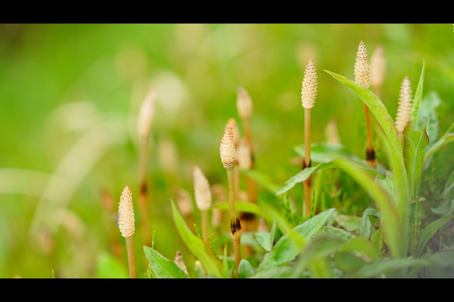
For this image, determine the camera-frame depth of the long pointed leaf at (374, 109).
Somewhere near 24.1 cm.
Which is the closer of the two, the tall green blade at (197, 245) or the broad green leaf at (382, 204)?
Looks like the broad green leaf.
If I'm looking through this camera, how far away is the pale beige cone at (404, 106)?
Roughly 25.9 cm.
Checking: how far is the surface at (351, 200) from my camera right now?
About 30.8 cm.
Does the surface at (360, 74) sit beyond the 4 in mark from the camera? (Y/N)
Y.
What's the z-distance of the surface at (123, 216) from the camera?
23.9 cm.
